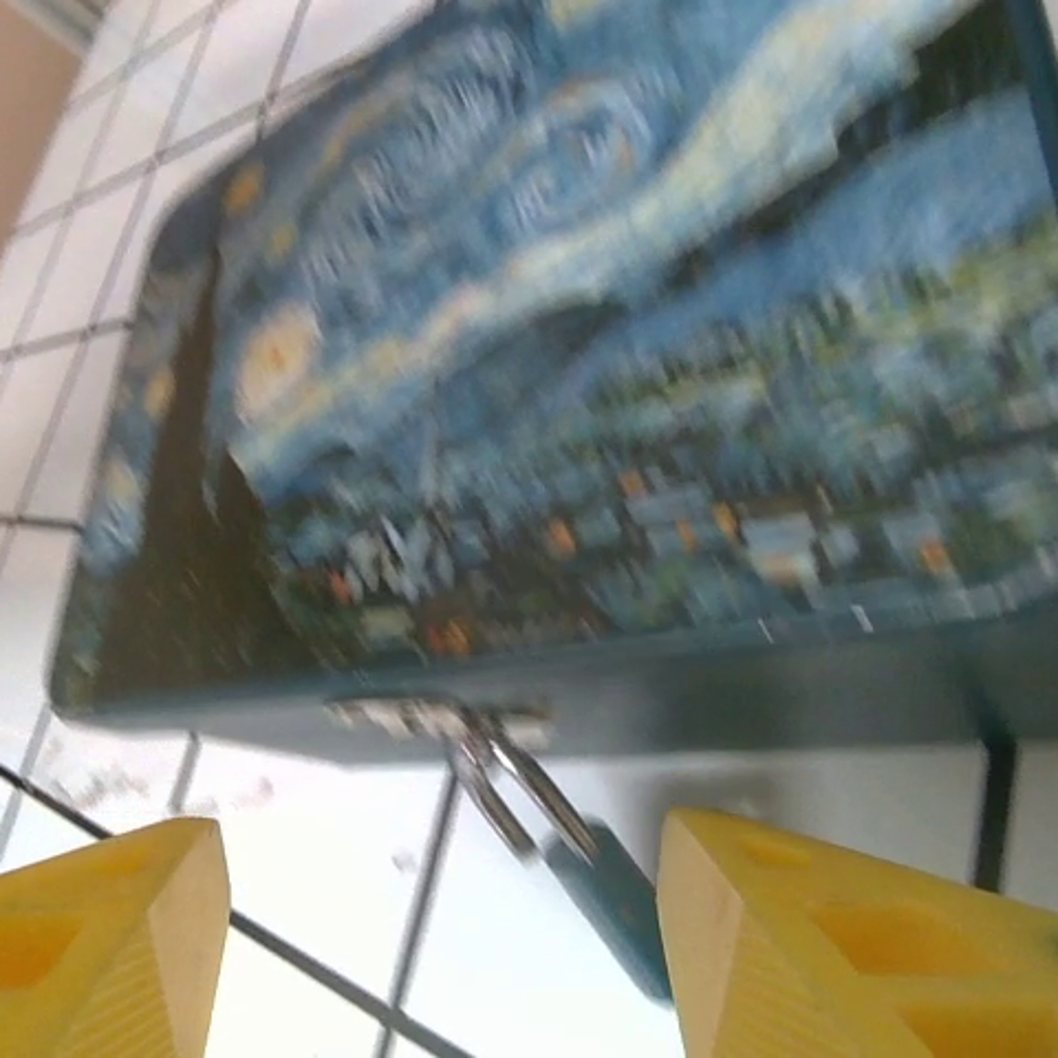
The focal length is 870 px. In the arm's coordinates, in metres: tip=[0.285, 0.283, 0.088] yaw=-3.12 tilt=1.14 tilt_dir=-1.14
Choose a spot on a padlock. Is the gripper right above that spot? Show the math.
Padlock: at (607, 893)
Going straight down, the gripper lands at: (450, 861)
Error right in the image: about -0.009 m (measured parallel to the ground, though from here the point appears right of the landing spot)
Error up in the image: about 0.002 m
Image right, in the arm's axes = (cos(yaw), sin(yaw)) = (cos(-3.12), sin(-3.12)) = (-1.000, -0.022)
Image up, in the arm's axes = (-sin(yaw), cos(yaw)) = (0.022, -1.000)
Move = error right * image right + error up * image up = -0.009 * (-1.000, -0.022) + 0.002 * (0.022, -1.000) = (0.009, -0.002) m
Goal = tip + move = (0.285, 0.283) + (0.009, -0.002) = (0.294, 0.281) m
Length of the move = sqrt(0.009^2 + (-0.002)^2) = 0.009 m
Lined up (within 0.02 m)? 0.009 < 0.02, so yes
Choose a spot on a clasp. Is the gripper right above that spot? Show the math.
Clasp: at (435, 717)
Going straight down, the gripper lands at: (450, 861)
Error right in the image: about -0.011 m
Error up in the image: about 0.021 m
Image right, in the arm's axes = (cos(yaw), sin(yaw)) = (cos(-3.12), sin(-3.12)) = (-1.000, -0.022)
Image up, in the arm's axes = (-sin(yaw), cos(yaw)) = (0.022, -1.000)
Move = error right * image right + error up * image up = -0.011 * (-1.000, -0.022) + 0.021 * (0.022, -1.000) = (0.011, -0.021) m
Goal = tip + move = (0.285, 0.283) + (0.011, -0.021) = (0.296, 0.262) m
Length of the move = sqrt(0.011^2 + (-0.021)^2) = 0.024 m
Lined up (within 0.02 m)? 0.024 >= 0.02, so no
